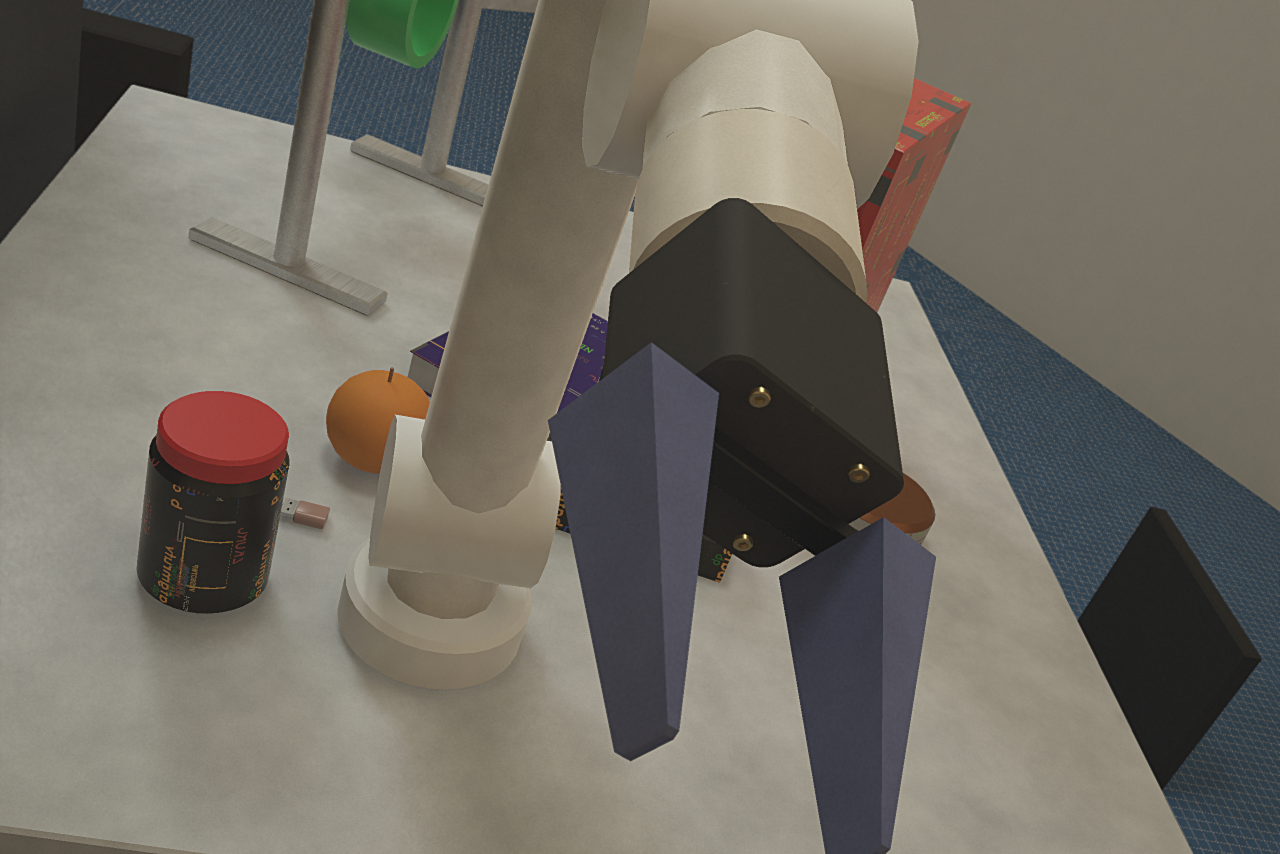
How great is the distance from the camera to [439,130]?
1.200 metres

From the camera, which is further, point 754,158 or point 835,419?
point 754,158

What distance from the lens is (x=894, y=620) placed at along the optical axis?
0.930 ft

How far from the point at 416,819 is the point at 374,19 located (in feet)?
1.892

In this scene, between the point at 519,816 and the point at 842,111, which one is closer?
the point at 842,111

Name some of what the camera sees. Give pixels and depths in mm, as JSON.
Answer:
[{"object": "plug", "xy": [305, 513], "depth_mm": 769}]

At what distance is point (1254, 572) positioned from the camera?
2.858 m

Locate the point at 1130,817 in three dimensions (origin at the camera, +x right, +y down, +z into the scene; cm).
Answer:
(29.8, 23.8, 77.5)

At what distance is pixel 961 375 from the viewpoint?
326.0 centimetres

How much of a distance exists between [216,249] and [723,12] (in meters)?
0.720

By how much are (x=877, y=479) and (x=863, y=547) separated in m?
0.016

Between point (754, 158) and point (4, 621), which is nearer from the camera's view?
point (754, 158)

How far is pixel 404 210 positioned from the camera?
1165mm

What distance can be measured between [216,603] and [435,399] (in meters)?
0.175

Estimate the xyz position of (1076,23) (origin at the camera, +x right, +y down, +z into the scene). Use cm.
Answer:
(116.4, -107.6, 339.6)

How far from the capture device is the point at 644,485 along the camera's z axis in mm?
248

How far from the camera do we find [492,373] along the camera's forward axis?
589 millimetres

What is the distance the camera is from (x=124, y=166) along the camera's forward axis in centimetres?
107.8
